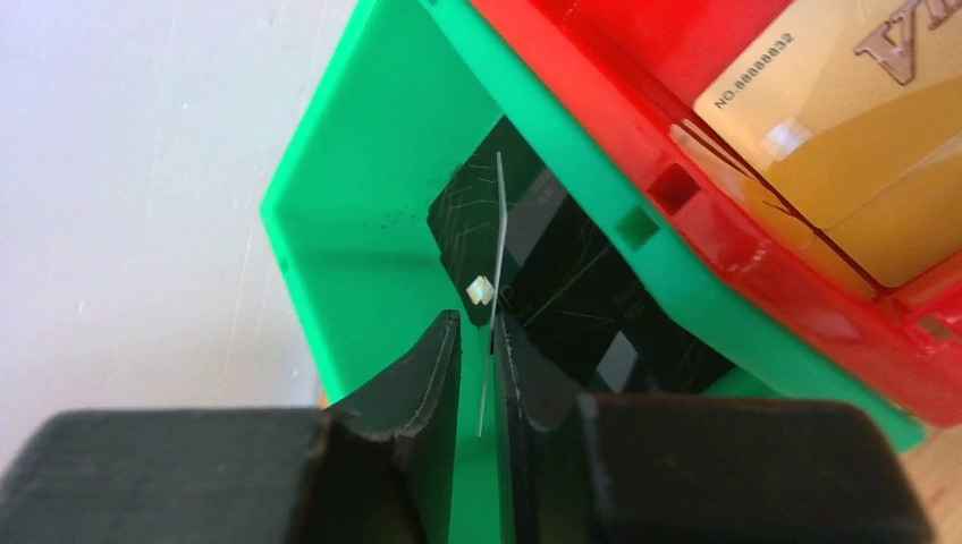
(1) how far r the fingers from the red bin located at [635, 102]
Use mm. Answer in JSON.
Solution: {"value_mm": 84}
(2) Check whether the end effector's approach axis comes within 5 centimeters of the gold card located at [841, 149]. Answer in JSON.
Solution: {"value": false}
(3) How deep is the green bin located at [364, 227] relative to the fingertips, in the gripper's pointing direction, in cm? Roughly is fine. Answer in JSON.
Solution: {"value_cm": 7}
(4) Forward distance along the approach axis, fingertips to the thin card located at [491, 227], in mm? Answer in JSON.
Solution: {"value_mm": 70}
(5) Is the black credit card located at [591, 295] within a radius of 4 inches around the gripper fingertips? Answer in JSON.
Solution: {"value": true}
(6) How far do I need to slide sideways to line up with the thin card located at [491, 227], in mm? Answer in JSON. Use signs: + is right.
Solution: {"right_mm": 13}
